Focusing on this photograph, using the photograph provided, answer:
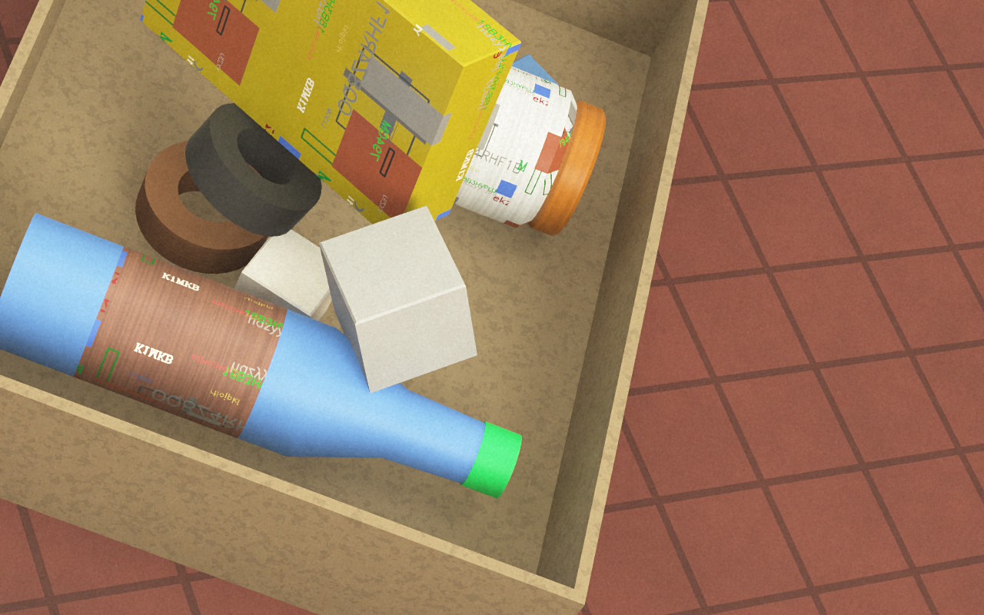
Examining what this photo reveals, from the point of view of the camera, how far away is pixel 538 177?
1233 millimetres

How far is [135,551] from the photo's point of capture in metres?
1.109

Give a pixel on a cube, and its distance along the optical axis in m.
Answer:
(399, 298), 1.098 m

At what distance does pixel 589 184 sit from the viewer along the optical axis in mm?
1317

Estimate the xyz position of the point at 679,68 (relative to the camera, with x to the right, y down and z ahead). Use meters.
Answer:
(0.092, -0.117, 1.292)

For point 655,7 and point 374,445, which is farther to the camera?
point 655,7

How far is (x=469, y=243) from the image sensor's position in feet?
4.159

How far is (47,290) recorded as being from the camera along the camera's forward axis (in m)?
1.100

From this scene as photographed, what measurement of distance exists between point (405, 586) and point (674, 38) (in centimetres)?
37.5

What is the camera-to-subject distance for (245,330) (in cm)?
111.6

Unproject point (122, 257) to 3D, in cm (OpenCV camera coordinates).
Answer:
(-15.7, -2.1, 111.8)

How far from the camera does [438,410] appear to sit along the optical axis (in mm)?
1146

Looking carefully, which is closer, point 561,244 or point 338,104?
point 338,104

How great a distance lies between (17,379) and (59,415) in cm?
9.2

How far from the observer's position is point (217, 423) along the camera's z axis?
1.128 m

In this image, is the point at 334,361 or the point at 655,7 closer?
the point at 334,361

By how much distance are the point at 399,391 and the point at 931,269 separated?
0.357 m

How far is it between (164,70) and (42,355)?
20.5 cm
